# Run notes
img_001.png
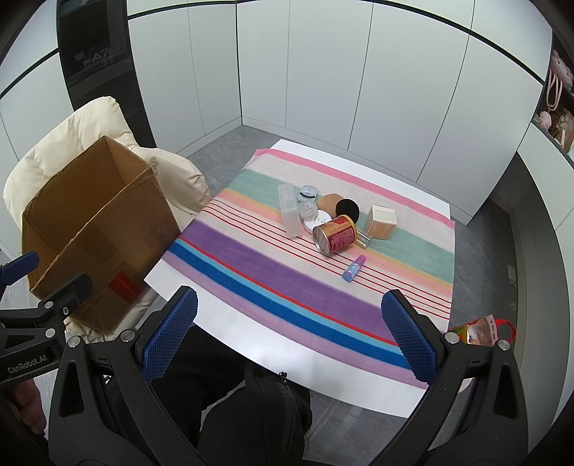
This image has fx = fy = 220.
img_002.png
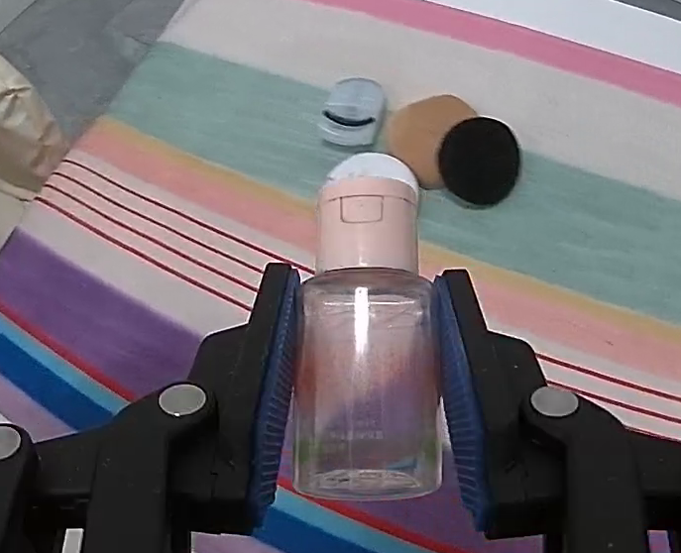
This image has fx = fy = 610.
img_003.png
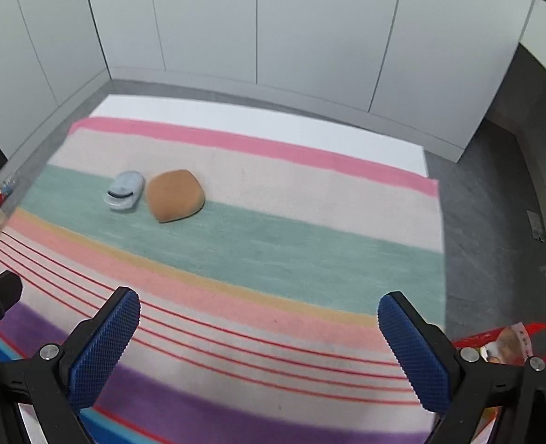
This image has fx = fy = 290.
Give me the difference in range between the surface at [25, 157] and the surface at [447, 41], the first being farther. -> About 27.7cm
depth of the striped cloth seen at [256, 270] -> About 27.2cm
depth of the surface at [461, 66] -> About 70.7cm
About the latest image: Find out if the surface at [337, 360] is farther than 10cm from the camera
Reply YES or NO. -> YES
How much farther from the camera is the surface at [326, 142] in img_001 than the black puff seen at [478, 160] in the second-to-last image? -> 99.5cm
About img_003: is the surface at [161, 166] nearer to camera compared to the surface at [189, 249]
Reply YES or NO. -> NO
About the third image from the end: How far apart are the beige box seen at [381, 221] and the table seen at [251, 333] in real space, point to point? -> About 30.3cm
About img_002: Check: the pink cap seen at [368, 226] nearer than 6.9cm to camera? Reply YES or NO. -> NO
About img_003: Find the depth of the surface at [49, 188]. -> About 30.9cm
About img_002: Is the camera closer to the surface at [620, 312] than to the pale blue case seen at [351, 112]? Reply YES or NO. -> YES
